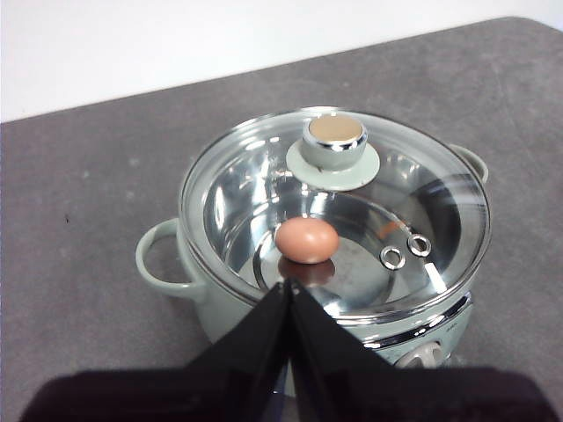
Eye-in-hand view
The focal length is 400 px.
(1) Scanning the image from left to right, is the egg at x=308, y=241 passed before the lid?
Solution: yes
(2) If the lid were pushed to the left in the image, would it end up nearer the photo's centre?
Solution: yes
